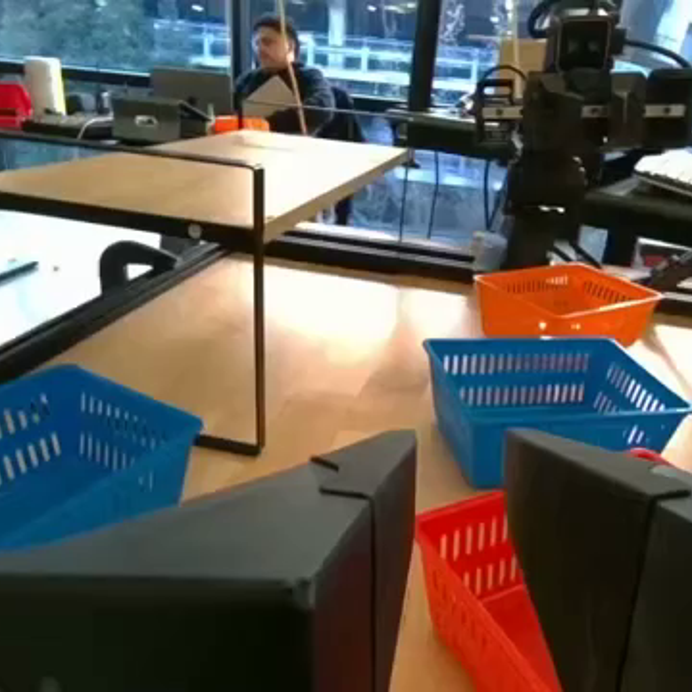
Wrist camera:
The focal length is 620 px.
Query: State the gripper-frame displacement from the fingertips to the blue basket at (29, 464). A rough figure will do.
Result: Shift 224 millimetres left, 124 millimetres down and 211 millimetres forward.
